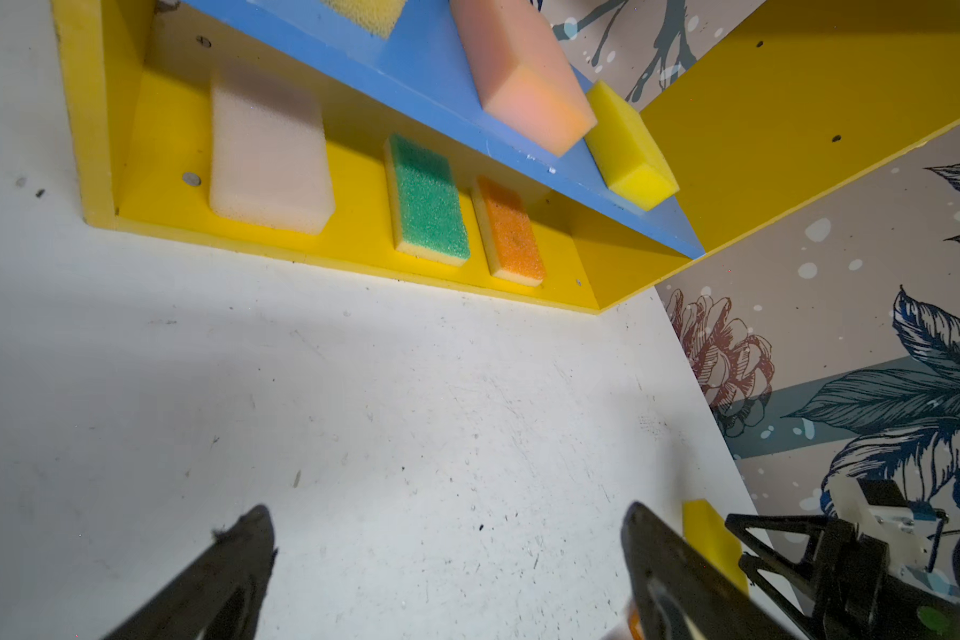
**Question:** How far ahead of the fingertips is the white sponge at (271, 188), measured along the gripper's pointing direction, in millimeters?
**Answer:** 174mm

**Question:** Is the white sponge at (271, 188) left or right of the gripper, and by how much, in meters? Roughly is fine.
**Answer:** 0.11m to the left

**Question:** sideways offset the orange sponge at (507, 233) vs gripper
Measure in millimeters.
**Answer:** 70mm to the right

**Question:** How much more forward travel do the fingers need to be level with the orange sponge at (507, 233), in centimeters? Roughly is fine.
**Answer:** 32cm

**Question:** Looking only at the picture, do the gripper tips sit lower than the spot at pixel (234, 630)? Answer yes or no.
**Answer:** no

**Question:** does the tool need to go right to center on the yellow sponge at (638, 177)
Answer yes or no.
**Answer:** yes

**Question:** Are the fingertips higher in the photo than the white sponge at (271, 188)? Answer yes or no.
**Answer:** no

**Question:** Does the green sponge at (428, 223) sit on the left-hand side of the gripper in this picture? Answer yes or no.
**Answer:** yes

